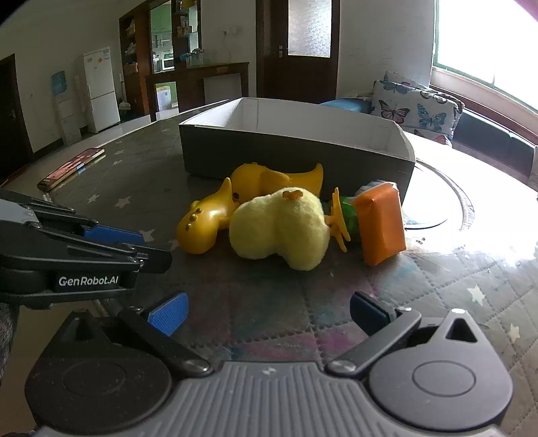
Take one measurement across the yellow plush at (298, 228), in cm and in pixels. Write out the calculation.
Physical span ≈ 9.1 cm
Edge pixels: (229, 227), (346, 230)
Span in pixels = sqrt((346 - 229)^2 + (230 - 227)^2) = 117 px
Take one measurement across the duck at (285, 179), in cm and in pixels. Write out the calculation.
Physical span ≈ 8.9 cm
Edge pixels: (231, 185), (322, 175)
Span in pixels = sqrt((322 - 231)^2 + (185 - 175)^2) = 92 px
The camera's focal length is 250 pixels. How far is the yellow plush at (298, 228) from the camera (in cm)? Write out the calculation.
Distance = focal length * physical span / span in pixels = 250 * 9.1 / 117 = 19.4 cm
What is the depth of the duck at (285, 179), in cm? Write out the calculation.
Distance = focal length * physical span / span in pixels = 250 * 8.9 / 92 = 24.2 cm
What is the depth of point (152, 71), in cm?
341.0
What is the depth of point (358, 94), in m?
1.585
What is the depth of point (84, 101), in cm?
286.2
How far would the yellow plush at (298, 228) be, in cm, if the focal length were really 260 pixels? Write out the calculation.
Distance = focal length * physical span / span in pixels = 260 * 9.1 / 117 = 20.2 cm
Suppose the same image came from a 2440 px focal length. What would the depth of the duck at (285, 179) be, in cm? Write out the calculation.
Distance = focal length * physical span / span in pixels = 2440 * 8.9 / 92 = 236.0 cm
